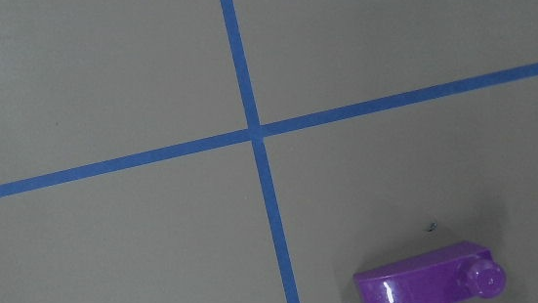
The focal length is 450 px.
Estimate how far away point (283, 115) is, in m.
0.385
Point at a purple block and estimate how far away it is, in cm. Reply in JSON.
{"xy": [430, 280], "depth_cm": 33.8}
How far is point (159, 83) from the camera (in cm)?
39.2
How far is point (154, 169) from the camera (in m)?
0.389
